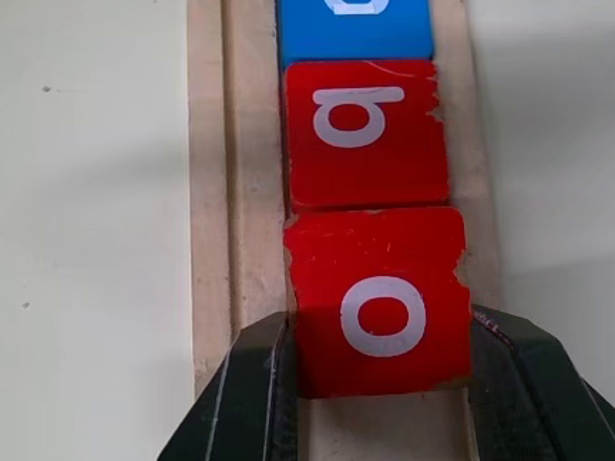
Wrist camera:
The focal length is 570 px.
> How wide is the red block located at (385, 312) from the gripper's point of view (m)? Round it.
Close to 0.03 m.
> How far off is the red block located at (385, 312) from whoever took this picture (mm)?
Roughly 97 mm from the viewpoint.
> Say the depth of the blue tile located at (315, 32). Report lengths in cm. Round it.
About 12 cm.
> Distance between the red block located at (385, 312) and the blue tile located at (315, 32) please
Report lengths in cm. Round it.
It's about 7 cm.
